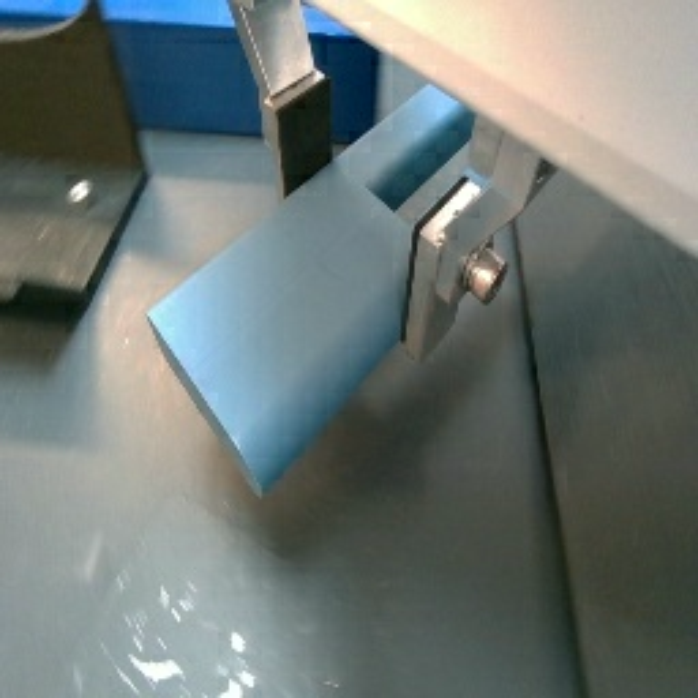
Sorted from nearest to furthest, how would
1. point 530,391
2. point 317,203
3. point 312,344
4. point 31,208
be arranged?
point 312,344, point 317,203, point 530,391, point 31,208

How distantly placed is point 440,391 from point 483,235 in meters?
0.081

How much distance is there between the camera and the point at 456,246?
0.110 m

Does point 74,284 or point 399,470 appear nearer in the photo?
point 399,470

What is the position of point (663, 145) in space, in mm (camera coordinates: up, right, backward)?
(20, 42, -55)

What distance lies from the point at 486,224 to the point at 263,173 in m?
0.173

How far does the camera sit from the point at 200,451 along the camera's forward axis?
16.6cm

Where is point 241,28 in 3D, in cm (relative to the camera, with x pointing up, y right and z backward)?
(7.5, -3.1, -13.1)

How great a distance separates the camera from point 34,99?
217 millimetres

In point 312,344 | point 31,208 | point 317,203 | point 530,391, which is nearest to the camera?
point 312,344

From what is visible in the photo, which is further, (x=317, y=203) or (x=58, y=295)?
(x=58, y=295)

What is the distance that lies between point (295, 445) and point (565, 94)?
0.090 metres

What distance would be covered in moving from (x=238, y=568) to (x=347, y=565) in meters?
0.038

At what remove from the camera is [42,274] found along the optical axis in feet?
0.652

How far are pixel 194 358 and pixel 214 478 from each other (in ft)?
0.172

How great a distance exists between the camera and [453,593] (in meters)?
0.145

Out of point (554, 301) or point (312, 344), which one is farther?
point (554, 301)

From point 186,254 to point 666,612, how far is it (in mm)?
217

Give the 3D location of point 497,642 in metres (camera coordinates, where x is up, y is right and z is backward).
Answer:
(-0.072, 0.051, -0.138)

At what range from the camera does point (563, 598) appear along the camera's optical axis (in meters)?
0.144

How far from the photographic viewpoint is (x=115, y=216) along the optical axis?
0.219m

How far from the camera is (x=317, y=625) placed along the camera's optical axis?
0.454 feet

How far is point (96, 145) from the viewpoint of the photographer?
229 mm
